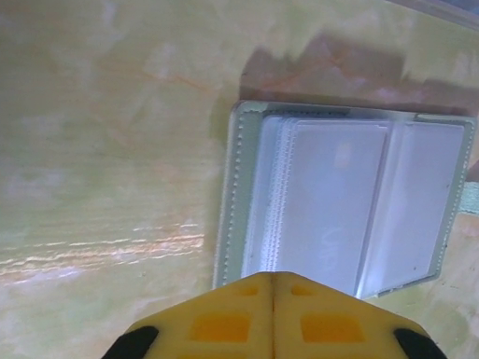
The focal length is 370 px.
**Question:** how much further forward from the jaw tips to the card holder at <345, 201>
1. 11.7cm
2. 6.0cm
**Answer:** 2. 6.0cm

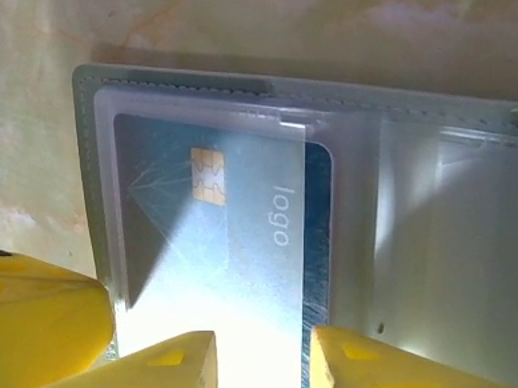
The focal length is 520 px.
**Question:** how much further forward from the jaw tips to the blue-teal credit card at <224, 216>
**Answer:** 1.7cm

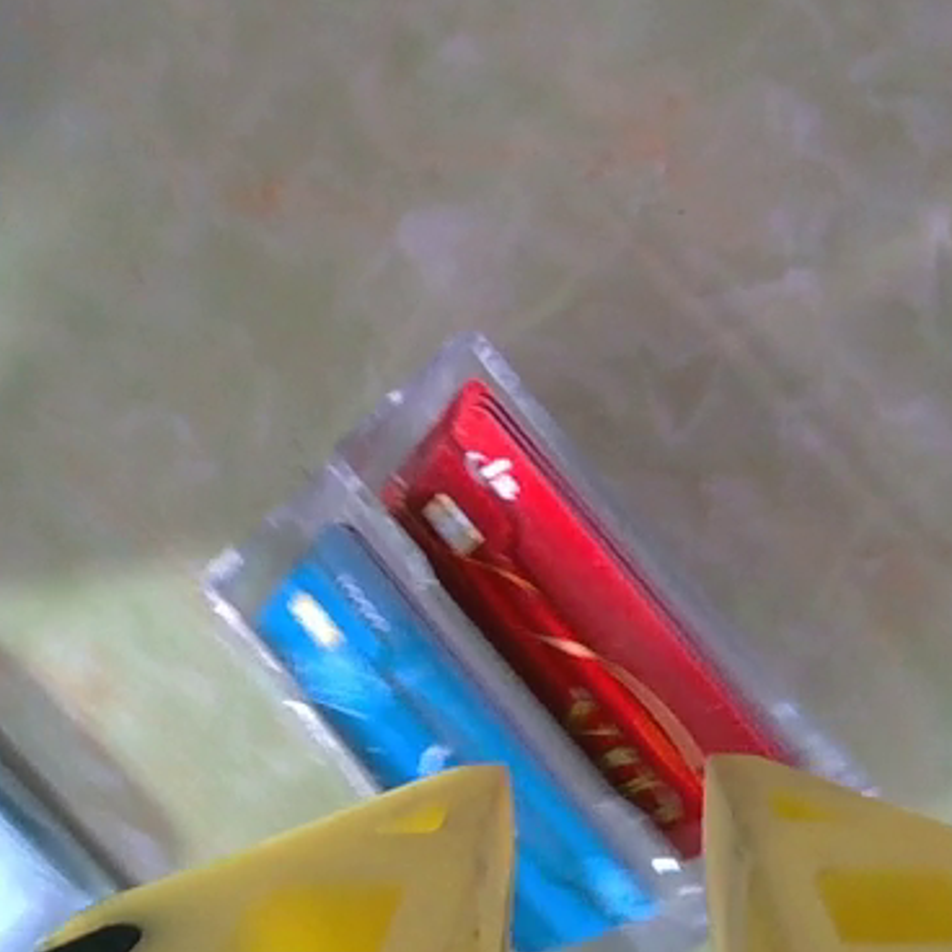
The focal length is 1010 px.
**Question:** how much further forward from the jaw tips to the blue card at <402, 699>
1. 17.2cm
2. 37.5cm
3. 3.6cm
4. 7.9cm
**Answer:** 4. 7.9cm

